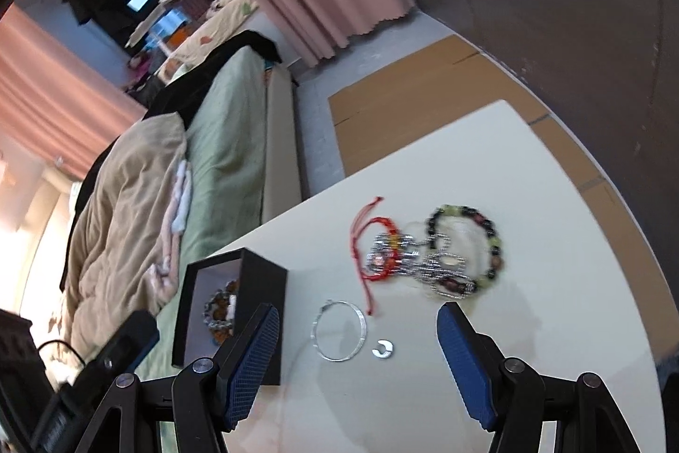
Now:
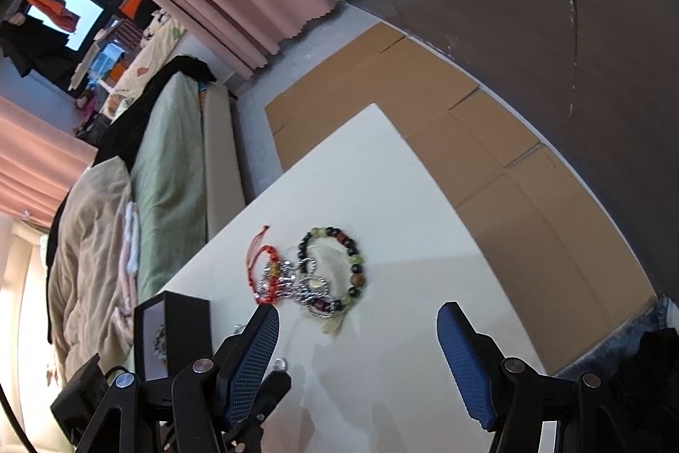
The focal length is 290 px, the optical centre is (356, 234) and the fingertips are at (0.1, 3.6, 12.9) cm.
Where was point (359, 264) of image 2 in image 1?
[499, 247]
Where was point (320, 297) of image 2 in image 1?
[454, 276]
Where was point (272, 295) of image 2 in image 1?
[388, 269]
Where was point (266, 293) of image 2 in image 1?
[379, 267]
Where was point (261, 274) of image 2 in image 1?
[370, 247]
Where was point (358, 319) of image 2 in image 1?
[491, 303]
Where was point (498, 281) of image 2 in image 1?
[629, 288]
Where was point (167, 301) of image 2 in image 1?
[245, 260]
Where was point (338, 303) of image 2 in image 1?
[474, 284]
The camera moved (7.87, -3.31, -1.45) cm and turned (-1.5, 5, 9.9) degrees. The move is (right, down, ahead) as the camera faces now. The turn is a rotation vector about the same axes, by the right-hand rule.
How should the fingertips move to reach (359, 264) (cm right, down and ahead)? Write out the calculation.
In image 1: (499, 247)
Lens distortion: too large to triangulate
Depth by eye ≈ 20.4 cm
Right of the camera = (x − centre x) × depth ÷ focal length = (359 − 356) × 20.4 ÷ 290 = 0.2 cm
Down from the camera = (y − centre y) × depth ÷ focal length = (264 − 234) × 20.4 ÷ 290 = 2.1 cm
From the fingertips = (right, down, depth) − fingertips = (0.2, 2.1, 20.4) − (0.1, 3.6, 12.9) = (0.1, -1.5, 7.5) cm
Between the fingers? no
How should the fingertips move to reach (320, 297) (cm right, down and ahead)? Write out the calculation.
In image 1: (454, 276)
Lens distortion: small
With the camera's turn undone = (454, 276) rotated by (1.5, -5, -9.9) degrees = (431, 253)
Parallax in x = 431 − 320 = 111 px
Pixels from centre = 431 − 356 = 75 px
Depth = (focal length × move right − pixels from centre × move ahead) ÷ parallax = (290 × 7.87 − 75 × (-1.45)) ÷ 111 = (2282.3 − (-108.75)) ÷ 111 = 2391.05 ÷ 111 = 21.5 cm
Right of the camera = (x − centre x) × depth ÷ focal length = (320 − 356) × 21.5 ÷ 290 = -2.7 cm
Down from the camera = (y − centre y) × depth ÷ focal length = (297 − 234) × 21.5 ÷ 290 = 4.7 cm
From the fingertips = (right, down, depth) − fingertips = (-2.7, 4.7, 21.5) − (0.1, 3.6, 12.9) = (-2.8, 1.1, 8.6) cm
Between the fingers? no
